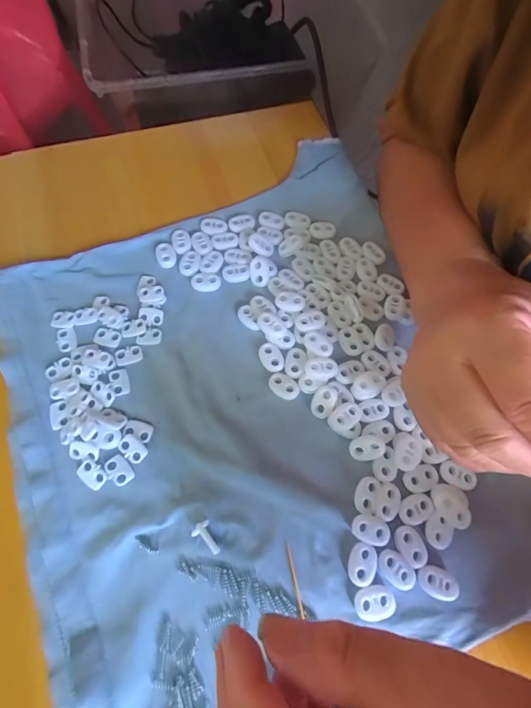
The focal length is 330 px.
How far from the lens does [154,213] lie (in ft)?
1.222

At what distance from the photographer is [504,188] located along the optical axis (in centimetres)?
18.2

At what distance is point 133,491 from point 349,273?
0.713 feet

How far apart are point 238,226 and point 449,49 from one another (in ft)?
0.571

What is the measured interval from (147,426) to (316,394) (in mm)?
113

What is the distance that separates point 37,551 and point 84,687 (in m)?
0.069

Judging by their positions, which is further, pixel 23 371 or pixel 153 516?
pixel 23 371

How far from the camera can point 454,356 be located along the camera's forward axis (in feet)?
0.484

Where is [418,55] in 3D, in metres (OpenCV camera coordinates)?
(0.118, -0.228, 0.253)

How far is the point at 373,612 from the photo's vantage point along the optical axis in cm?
18.0

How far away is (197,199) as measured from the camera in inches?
14.43

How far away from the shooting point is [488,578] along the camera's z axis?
19.5 cm

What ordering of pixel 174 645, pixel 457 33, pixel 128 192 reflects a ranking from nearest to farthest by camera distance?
pixel 174 645 < pixel 457 33 < pixel 128 192

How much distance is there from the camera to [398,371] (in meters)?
0.234

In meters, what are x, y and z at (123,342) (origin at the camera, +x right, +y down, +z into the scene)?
(-0.102, -0.009, 0.237)

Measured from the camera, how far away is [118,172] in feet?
1.069

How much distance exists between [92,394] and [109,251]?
119mm

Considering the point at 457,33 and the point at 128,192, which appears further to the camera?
the point at 128,192

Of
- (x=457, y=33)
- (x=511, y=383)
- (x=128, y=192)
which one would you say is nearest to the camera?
(x=511, y=383)

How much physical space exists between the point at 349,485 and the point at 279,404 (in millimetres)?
67

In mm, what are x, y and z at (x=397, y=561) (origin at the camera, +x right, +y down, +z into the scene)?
(76, 119, 189)

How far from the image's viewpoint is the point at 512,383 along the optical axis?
0.129 meters
